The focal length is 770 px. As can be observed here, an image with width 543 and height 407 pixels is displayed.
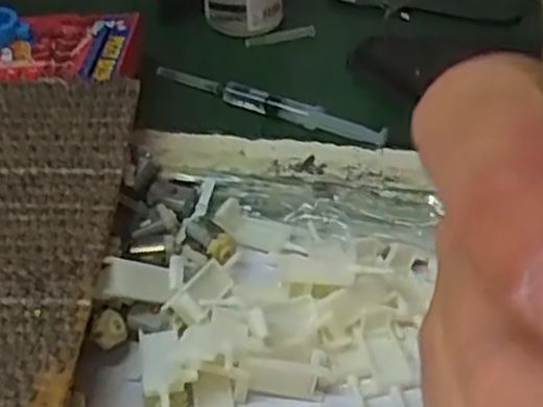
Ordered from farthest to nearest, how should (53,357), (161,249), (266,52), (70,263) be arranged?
(266,52) → (161,249) → (70,263) → (53,357)

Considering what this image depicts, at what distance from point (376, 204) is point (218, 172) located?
9.5 cm

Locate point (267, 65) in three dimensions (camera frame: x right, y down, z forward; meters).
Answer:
(-0.003, -0.107, 0.592)

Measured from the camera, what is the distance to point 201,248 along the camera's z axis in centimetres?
42.0

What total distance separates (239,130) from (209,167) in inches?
3.04

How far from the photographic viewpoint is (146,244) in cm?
41.5

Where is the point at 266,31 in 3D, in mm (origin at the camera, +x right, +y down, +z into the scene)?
(-4, -132, 592)

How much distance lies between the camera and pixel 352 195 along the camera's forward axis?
17.48 inches

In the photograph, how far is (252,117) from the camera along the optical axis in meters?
0.523

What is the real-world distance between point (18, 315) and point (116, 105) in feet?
0.459

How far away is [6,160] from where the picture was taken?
16.09 inches

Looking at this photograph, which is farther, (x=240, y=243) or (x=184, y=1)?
(x=184, y=1)

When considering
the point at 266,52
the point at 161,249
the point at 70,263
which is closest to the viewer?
the point at 70,263

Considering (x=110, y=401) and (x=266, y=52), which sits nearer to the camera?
(x=110, y=401)

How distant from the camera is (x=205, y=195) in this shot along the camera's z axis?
451mm

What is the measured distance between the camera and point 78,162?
0.408m

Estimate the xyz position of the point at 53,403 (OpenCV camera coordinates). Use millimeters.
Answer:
(-85, 79, 306)

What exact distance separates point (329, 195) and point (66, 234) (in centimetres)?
15.2

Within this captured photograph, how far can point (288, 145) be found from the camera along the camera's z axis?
1.563 feet

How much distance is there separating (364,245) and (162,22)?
0.285 meters

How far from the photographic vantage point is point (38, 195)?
1.278 feet

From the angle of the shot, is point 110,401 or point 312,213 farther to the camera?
point 312,213

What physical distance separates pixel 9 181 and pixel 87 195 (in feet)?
0.135
